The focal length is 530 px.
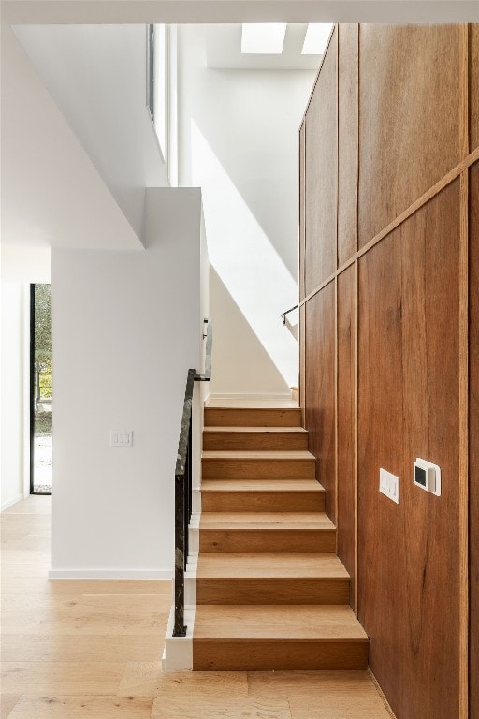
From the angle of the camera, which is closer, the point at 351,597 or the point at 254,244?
the point at 351,597

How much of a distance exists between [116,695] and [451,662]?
157 centimetres

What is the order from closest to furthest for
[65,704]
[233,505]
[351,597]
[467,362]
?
1. [467,362]
2. [65,704]
3. [351,597]
4. [233,505]

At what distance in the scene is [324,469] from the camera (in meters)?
3.44

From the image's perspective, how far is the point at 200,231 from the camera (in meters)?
4.01

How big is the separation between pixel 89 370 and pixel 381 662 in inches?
101

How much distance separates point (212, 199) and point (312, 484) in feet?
13.4

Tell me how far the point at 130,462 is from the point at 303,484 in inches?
48.6

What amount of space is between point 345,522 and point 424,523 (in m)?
1.13

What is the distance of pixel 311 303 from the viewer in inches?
162

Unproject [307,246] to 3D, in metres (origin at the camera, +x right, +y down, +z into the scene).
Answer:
(0.56, -0.93, 4.37)

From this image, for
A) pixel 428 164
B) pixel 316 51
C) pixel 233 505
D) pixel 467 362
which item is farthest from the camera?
pixel 316 51

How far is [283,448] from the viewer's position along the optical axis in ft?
13.3

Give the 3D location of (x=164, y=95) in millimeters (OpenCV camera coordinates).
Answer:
(-783, -2749, 5539)

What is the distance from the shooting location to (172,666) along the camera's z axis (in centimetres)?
252

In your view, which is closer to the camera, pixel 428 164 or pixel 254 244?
pixel 428 164

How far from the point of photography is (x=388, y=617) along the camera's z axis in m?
2.19

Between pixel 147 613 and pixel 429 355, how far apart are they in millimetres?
2435

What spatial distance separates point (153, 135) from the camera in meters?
4.46

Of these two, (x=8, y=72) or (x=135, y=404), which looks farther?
(x=135, y=404)

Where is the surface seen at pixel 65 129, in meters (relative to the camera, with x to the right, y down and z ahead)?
(-0.63, -0.83, 1.92)

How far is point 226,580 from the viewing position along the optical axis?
2820 mm

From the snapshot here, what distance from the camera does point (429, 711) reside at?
5.75 feet
